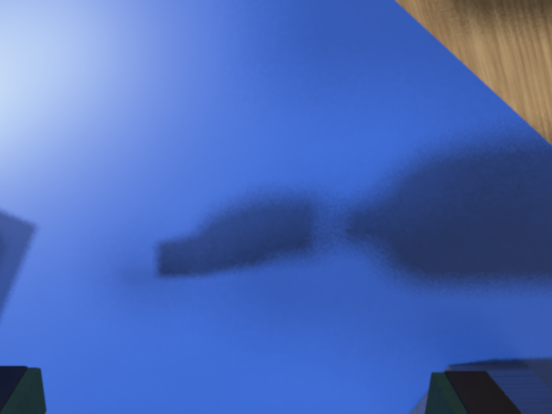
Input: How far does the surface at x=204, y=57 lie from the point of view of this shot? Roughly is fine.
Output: The distance between the lens and the surface at x=204, y=57 is 0.11 meters.
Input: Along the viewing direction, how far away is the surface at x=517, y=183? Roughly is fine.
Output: The image puts the surface at x=517, y=183 at a depth of 0.13 meters.
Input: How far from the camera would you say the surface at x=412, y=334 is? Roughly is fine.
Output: The surface at x=412, y=334 appears at a camera distance of 0.14 meters.
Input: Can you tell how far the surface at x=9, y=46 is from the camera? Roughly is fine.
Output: The camera is separated from the surface at x=9, y=46 by 0.11 meters.
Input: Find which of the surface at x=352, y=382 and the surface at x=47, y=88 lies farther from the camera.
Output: When the surface at x=352, y=382 and the surface at x=47, y=88 are compared by camera distance, the farther is the surface at x=352, y=382.
